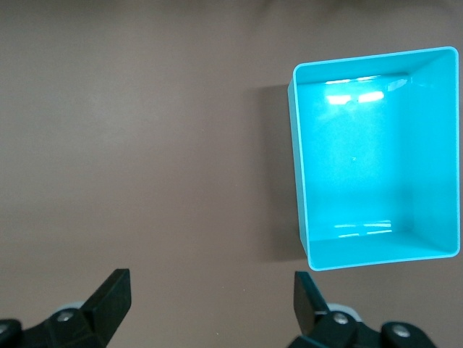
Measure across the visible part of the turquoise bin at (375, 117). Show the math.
Actual size ≈ 31.8 cm
Edge pixels: (371, 56), (388, 262)
Size in the image = sqrt((388 - 371)^2 + (262 - 56)^2) = 207 px
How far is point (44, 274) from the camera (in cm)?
55.6
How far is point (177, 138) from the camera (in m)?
0.520
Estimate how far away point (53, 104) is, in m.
0.515
